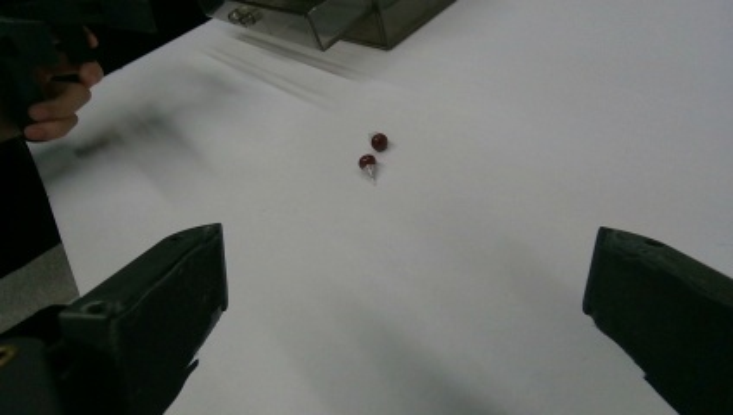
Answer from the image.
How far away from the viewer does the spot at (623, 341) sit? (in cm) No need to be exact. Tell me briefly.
Looks like 8 cm.
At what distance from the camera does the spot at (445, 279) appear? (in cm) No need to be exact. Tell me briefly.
Depth: 18 cm.
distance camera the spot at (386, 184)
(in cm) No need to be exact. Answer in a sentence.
It's roughly 23 cm from the lens.
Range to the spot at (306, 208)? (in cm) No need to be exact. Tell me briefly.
Roughly 24 cm.
